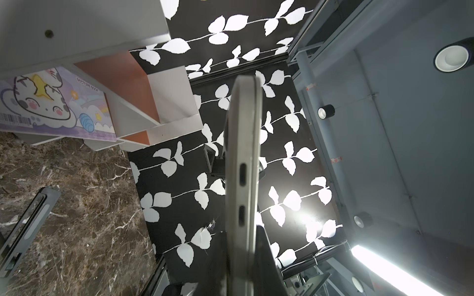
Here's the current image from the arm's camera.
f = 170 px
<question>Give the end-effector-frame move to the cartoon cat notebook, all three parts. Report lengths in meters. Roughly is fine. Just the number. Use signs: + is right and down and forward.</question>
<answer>(-0.31, -0.02, 0.22)</answer>
